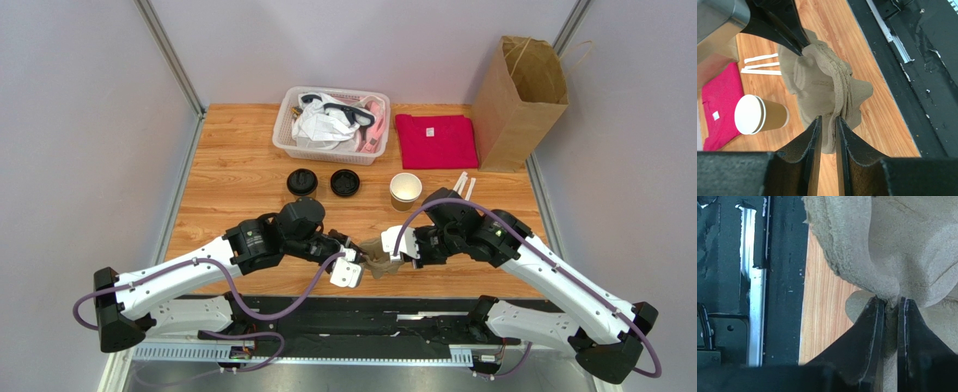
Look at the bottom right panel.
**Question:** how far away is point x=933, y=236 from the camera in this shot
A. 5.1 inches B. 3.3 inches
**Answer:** A

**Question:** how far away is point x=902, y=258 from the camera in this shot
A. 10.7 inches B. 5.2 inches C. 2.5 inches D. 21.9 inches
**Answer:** B

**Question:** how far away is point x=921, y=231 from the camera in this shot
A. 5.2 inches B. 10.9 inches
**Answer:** A

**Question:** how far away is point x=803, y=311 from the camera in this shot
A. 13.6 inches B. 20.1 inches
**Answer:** A

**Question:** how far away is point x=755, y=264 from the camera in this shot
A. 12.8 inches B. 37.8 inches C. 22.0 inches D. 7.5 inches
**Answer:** A

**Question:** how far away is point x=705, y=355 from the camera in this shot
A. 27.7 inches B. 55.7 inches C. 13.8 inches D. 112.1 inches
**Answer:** C

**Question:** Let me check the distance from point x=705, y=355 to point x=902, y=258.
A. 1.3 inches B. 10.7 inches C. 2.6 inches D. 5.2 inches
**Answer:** B

